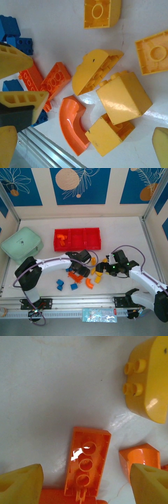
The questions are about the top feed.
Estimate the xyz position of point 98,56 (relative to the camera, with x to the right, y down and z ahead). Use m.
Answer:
(0.014, -0.026, 0.129)

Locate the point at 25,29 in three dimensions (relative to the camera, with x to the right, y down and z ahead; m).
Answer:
(-0.115, -0.107, 0.266)

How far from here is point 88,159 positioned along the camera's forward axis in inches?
8.44

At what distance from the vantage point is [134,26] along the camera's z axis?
0.436 ft

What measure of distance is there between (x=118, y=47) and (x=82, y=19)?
0.201 ft

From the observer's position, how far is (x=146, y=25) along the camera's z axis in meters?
0.126

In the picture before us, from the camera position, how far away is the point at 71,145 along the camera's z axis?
0.685ft

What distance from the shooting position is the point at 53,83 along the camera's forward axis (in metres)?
0.221

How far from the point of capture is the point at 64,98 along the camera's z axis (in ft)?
0.650

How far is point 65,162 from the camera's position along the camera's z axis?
10.25 inches

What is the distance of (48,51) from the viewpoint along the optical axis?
0.230m

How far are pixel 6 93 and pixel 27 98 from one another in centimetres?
2.1

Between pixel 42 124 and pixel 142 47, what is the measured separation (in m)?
0.248

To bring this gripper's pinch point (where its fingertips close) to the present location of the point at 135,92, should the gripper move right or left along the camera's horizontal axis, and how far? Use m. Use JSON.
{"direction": "right", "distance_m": 0.046}

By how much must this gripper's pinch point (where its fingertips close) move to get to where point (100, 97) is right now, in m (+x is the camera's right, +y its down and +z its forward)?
(0.016, -0.020, 0.042)

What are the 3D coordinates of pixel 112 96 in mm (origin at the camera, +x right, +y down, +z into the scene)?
(27, 11, 127)

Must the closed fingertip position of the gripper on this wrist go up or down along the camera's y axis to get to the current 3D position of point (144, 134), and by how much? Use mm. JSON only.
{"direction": "down", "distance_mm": 20}

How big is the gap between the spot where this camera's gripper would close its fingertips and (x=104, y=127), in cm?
5.2

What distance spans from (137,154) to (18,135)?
35.5 cm

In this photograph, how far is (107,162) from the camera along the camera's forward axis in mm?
190

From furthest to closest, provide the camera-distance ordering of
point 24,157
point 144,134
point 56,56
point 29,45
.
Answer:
point 24,157 → point 29,45 → point 56,56 → point 144,134

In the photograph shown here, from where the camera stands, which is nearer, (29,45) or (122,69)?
(122,69)

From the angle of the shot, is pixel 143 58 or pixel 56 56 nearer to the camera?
pixel 143 58

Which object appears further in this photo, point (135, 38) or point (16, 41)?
point (16, 41)

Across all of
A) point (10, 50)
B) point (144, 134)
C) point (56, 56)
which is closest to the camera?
point (144, 134)

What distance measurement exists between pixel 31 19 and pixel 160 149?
26.5cm
